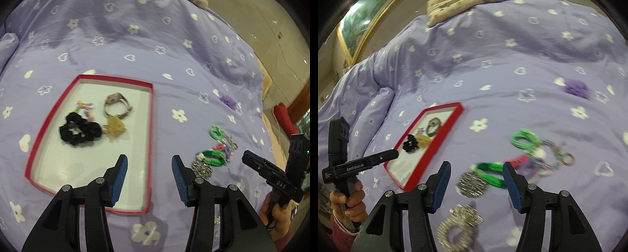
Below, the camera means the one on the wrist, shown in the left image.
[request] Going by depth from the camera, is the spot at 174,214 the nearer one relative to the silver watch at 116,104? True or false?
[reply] True.
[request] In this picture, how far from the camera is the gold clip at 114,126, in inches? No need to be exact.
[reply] Around 8 in.
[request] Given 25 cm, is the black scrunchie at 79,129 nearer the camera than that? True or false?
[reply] True.
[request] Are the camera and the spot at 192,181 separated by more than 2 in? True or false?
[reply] True.
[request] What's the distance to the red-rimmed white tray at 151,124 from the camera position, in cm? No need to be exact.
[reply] Around 22 cm.
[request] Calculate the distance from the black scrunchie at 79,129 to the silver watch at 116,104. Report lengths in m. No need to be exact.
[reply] Around 0.10 m.
